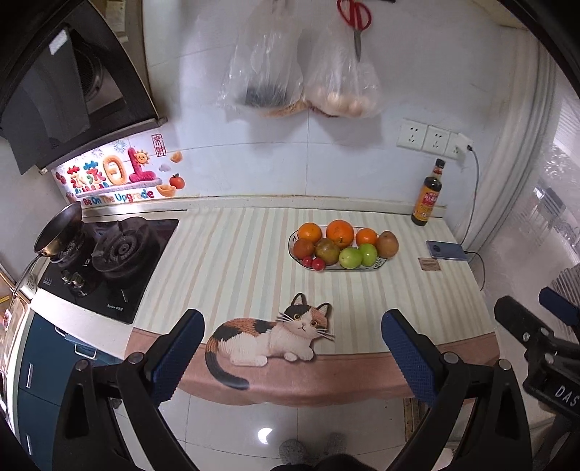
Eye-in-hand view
1. how far away is the surface at x=242, y=310 from the surface at x=354, y=414
Reply in plain English.
The surface at x=354, y=414 and the surface at x=242, y=310 are 93.6 centimeters apart.
2. For my depth test, please say which of the surface at x=218, y=340 and the surface at x=354, y=414 is the farther object. Reply in plain English.
Out of the surface at x=218, y=340 and the surface at x=354, y=414, the one further from the camera is the surface at x=354, y=414.
3. Is it the surface at x=242, y=310 or the surface at x=270, y=137 that's closer to the camera? Reply in plain English.
The nearer to the camera, of the surface at x=242, y=310 and the surface at x=270, y=137, is the surface at x=242, y=310.
4. Tell me if the surface at x=303, y=246 is farther away than the surface at x=217, y=393.
Yes.
5. The surface at x=102, y=287 — depth? Reply in plain English.
The camera is separated from the surface at x=102, y=287 by 50.0 centimeters.
